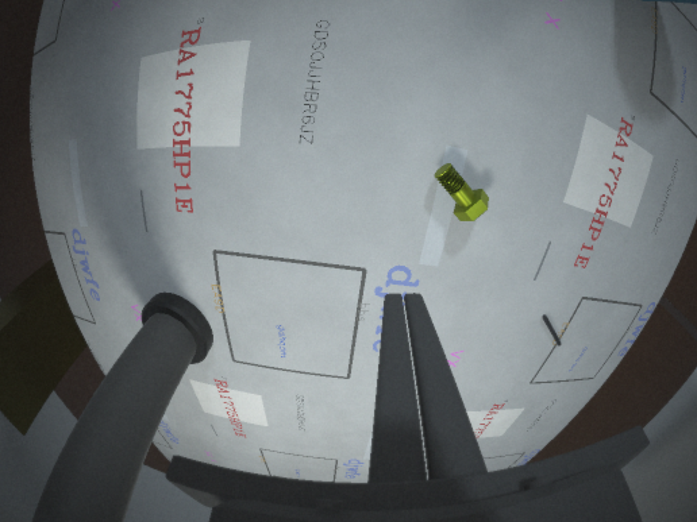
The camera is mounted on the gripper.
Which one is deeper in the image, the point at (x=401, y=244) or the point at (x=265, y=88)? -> point at (x=401, y=244)
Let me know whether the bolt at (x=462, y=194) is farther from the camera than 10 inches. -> No.
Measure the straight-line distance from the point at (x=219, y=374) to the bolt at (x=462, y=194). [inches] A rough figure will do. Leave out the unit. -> 13
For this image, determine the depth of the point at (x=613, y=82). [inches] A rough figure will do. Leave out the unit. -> 6
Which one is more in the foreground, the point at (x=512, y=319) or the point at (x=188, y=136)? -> point at (x=188, y=136)
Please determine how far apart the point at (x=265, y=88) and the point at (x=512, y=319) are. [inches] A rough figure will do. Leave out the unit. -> 12
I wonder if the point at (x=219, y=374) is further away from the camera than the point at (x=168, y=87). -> Yes.
